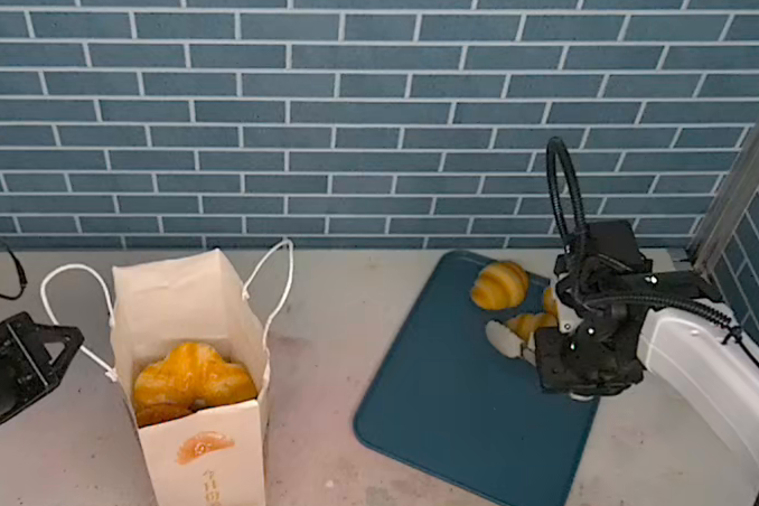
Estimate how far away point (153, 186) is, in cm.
120.2
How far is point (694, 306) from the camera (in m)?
0.618
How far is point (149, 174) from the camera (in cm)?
117.0
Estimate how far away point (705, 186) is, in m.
1.196
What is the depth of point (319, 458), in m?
1.020
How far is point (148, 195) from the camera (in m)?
1.207
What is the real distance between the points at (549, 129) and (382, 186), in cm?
24.0
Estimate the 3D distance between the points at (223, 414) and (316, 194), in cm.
54.9
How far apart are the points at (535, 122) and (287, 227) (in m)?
0.386
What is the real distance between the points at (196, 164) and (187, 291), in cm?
33.4
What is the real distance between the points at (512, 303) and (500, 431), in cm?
21.2
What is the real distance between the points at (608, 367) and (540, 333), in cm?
9.3
